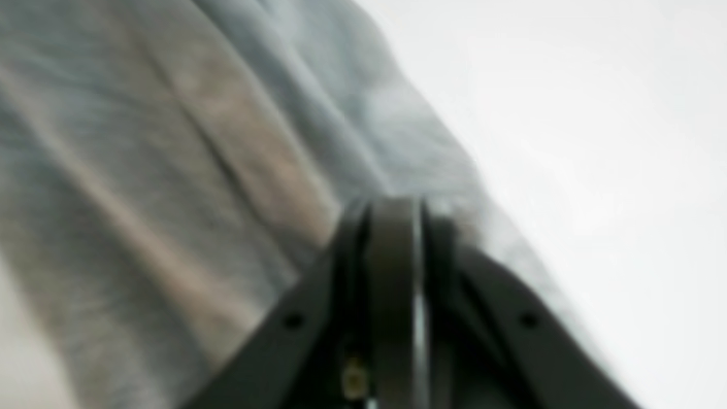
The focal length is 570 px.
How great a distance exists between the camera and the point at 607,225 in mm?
224

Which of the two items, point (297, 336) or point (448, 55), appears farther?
point (448, 55)

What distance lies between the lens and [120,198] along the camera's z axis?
0.850ft

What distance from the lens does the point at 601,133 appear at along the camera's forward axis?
0.241m

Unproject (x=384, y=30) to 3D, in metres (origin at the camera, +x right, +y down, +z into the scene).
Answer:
(0.011, -0.081, 0.276)

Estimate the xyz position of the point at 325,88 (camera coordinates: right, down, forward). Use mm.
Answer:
(-16, -51, 264)

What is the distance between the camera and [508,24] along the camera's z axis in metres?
0.269

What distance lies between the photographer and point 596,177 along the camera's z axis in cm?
23.3

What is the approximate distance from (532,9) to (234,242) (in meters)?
0.174

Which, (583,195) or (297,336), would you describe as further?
(583,195)

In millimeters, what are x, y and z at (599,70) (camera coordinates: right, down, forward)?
(106, -60, 253)

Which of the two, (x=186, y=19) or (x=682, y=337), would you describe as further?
(x=186, y=19)

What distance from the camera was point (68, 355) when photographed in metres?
0.243

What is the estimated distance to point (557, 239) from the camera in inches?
8.84

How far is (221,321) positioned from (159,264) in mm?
38

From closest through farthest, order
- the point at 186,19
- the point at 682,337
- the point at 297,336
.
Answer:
the point at 297,336
the point at 682,337
the point at 186,19

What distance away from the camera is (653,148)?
234mm

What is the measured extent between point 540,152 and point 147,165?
0.570 ft

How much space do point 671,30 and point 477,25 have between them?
87mm

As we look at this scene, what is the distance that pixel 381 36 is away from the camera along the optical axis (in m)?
0.276

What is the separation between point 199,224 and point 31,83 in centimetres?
11.5

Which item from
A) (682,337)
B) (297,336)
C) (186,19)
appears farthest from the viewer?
(186,19)

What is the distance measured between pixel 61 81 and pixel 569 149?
0.238 m
